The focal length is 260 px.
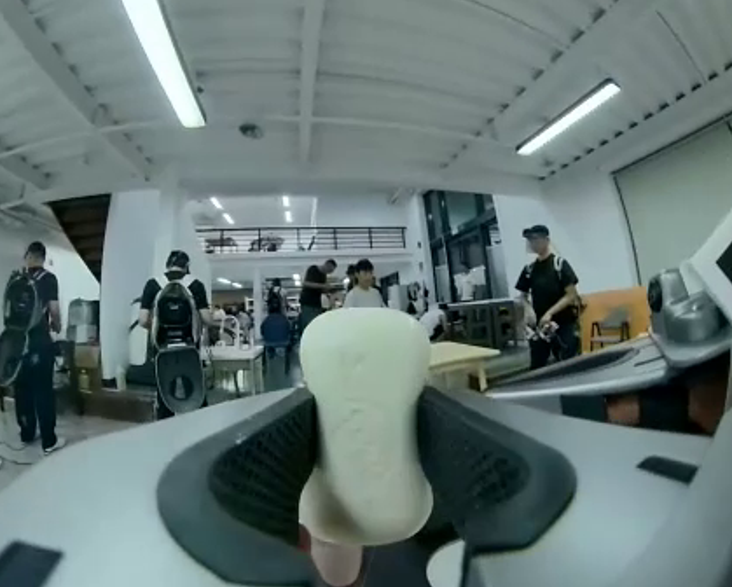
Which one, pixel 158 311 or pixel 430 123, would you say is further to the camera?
pixel 430 123

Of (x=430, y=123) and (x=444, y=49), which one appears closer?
(x=444, y=49)

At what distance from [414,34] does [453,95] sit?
808mm

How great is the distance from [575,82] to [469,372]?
365.8 centimetres

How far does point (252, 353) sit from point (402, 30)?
2.955 metres

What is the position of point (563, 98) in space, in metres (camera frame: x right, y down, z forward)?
(2.071, -1.960, 1.933)

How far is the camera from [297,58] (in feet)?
4.876

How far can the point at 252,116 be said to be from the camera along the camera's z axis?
2.044m

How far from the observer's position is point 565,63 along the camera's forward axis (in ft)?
4.815

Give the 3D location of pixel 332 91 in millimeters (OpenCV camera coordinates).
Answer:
(-290, -1742, 1907)

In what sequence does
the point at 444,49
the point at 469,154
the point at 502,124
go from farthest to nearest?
1. the point at 469,154
2. the point at 502,124
3. the point at 444,49

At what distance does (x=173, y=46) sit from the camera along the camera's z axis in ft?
3.024

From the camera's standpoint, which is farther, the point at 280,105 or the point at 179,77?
the point at 280,105

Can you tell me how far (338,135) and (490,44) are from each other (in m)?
1.720

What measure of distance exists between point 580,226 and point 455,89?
3314mm

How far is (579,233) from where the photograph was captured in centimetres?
367.0

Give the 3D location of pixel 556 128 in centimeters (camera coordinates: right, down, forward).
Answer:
(187.9, -156.5, 196.4)

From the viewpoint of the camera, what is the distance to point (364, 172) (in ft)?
10.183

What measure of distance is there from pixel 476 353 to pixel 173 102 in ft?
9.678

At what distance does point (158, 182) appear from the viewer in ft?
8.150

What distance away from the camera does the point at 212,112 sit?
1.894 m

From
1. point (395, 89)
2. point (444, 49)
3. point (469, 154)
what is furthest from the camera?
point (469, 154)

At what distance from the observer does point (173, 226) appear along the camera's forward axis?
253.2 cm
